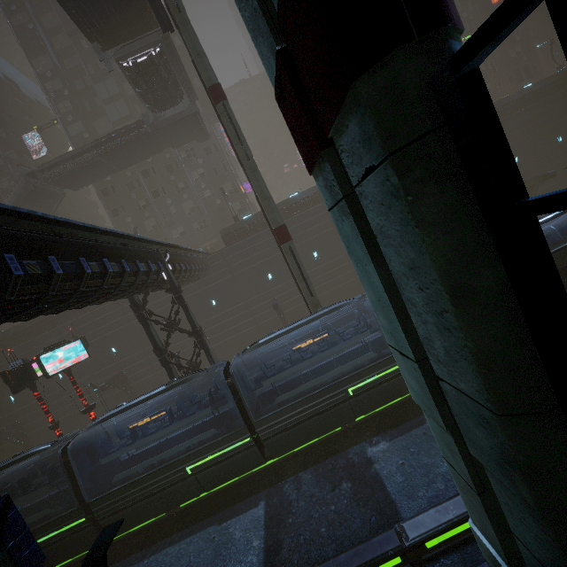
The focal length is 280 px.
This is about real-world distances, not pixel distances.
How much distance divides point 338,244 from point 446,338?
1155 inches

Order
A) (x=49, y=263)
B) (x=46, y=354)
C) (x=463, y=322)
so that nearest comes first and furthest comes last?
(x=463, y=322) < (x=49, y=263) < (x=46, y=354)

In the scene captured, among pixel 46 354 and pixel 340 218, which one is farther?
pixel 46 354

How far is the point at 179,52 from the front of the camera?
39.2 m

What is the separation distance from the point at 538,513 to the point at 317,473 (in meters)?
12.7

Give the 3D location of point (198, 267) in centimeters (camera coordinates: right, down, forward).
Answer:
(-749, -137, 2511)

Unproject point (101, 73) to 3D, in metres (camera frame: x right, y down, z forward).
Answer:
(-23.84, -27.44, 37.12)

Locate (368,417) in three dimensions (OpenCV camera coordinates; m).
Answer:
(4.39, 6.89, 14.55)

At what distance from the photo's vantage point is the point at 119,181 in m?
39.8

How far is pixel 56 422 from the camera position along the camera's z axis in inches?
722

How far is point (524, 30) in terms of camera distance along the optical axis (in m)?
41.8

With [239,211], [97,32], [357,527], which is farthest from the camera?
[239,211]

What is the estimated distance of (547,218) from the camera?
14.4 metres

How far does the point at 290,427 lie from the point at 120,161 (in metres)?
33.8

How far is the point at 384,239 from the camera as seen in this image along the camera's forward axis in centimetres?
254

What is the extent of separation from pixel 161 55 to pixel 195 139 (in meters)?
11.1

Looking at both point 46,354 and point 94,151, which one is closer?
point 46,354

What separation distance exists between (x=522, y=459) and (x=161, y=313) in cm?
3164

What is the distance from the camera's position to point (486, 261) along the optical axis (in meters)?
1.82

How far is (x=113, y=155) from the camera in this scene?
101 feet

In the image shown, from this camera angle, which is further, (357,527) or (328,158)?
(357,527)

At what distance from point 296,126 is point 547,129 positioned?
140ft

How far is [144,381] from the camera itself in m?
30.4
